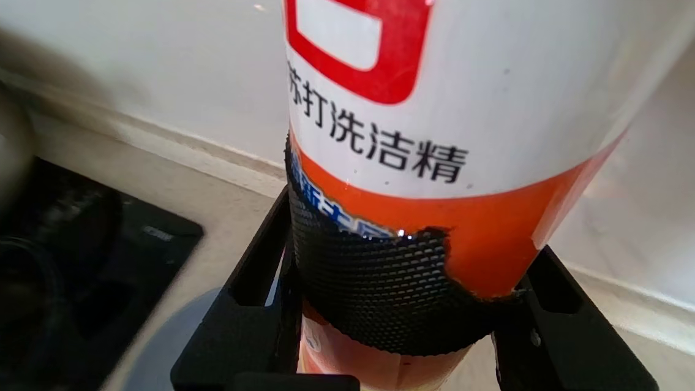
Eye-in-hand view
Has the spot at (32, 84) got more than 1000 millimetres of space between it and the camera? Reply YES or NO.
NO.
What's the depth of the spot at (308, 317) in this frame? No need to be exact.
Approx. 101 millimetres.
Tell me how far into the scene the spot at (368, 279) sits, measured from the camera. No need to be exact.
Approx. 76 millimetres.
Say the depth of the spot at (234, 53). No need to be exact.
Approx. 266 millimetres.
Camera-to-spot at (640, 230) range? No need to be exact.
Approx. 246 millimetres.
Give the depth of the spot at (434, 258) relative to the camera. No need to be exact.
Approx. 69 millimetres.
